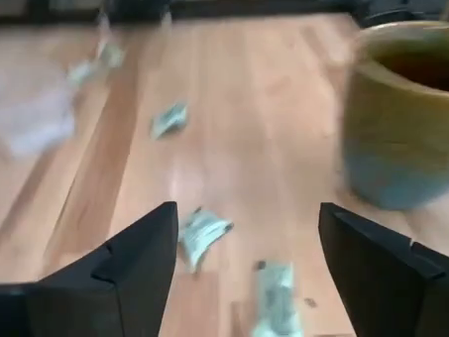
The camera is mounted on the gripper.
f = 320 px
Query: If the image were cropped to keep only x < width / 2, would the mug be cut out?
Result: yes
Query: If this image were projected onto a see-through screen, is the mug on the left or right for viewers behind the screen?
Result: left
